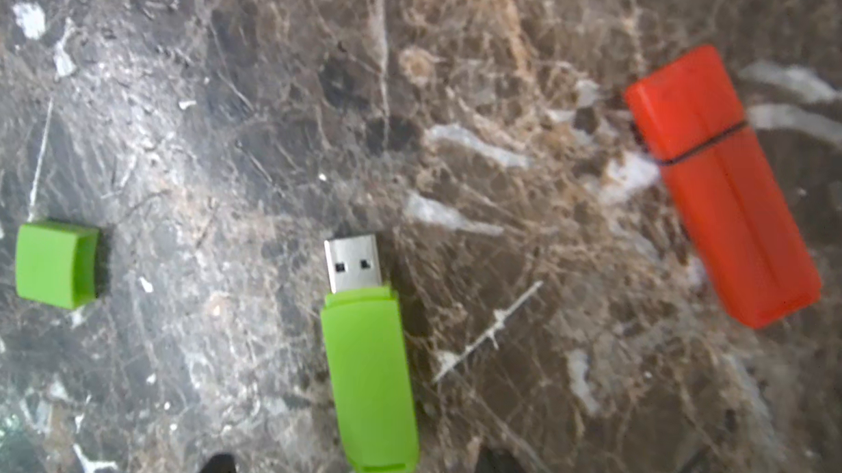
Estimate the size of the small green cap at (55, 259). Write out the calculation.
Physical size ≈ 2.0 cm
Endpoints: (53, 305), (58, 223)
Size in the image = √((58 − 53)² + (305 − 223)²) = 82 px
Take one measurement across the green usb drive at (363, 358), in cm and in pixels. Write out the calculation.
Physical size ≈ 1.8 cm
Endpoints: (328, 364), (405, 352)
Size in the image = √((405 − 328)² + (364 − 352)²) = 78 px
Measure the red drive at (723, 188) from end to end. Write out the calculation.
Physical size ≈ 5.5 cm
Endpoints: (666, 66), (784, 316)
Size in the image = √((784 − 666)² + (316 − 66)²) = 276 px
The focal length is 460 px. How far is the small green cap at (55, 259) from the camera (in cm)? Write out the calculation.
Distance from the camera = focal length × physical size / size in the image = 460 × 2.0 / 82 = 11.2 cm
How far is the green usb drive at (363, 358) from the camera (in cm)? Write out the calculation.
Distance from the camera = focal length × physical size / size in the image = 460 × 1.8 / 78 = 10.6 cm
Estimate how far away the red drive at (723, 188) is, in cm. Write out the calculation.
Distance from the camera = focal length × physical size / size in the image = 460 × 5.5 / 276 = 9.2 cm
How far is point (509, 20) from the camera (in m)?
0.102
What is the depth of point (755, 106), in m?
0.099
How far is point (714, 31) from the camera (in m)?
0.098
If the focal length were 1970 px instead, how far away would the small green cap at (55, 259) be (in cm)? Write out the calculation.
Distance from the camera = focal length × physical size / size in the image = 1970 × 2.0 / 82 = 48.0 cm
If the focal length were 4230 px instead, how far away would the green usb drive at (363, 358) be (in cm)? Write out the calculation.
Distance from the camera = focal length × physical size / size in the image = 4230 × 1.8 / 78 = 97.6 cm
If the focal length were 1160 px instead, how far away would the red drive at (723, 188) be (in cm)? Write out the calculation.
Distance from the camera = focal length × physical size / size in the image = 1160 × 5.5 / 276 = 23.1 cm
